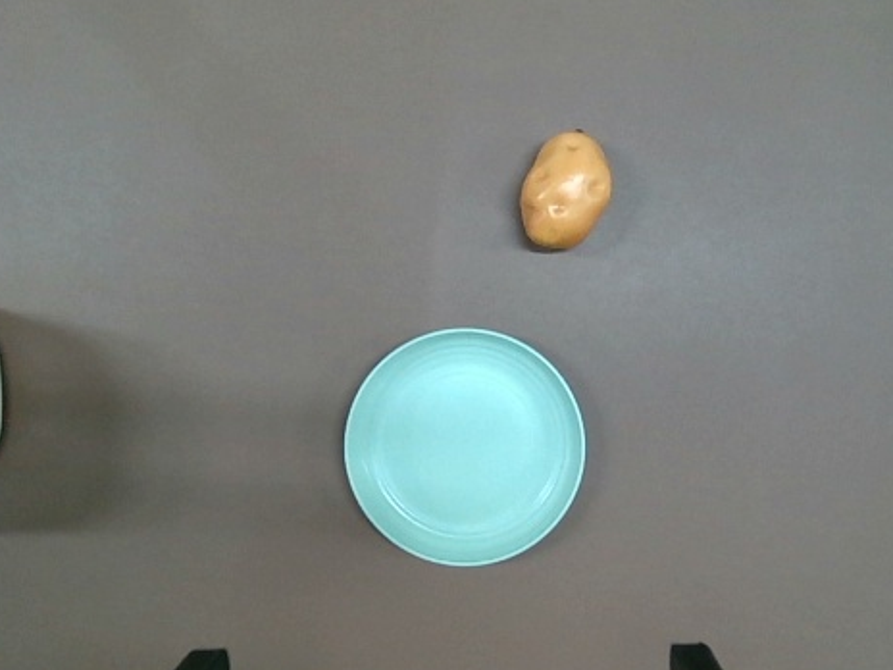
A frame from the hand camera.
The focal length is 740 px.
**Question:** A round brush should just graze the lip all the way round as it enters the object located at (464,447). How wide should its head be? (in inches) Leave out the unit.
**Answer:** 7.2

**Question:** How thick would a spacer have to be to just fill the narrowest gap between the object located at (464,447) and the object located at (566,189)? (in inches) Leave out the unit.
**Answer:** 3.0

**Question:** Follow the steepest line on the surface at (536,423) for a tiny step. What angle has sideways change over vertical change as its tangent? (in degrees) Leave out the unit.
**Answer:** 84

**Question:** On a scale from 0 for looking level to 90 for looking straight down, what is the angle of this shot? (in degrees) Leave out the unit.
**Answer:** 86

